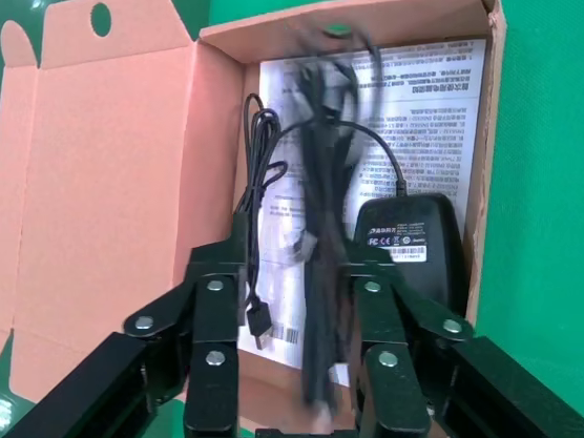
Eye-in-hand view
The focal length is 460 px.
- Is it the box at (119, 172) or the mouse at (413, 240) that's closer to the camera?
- the mouse
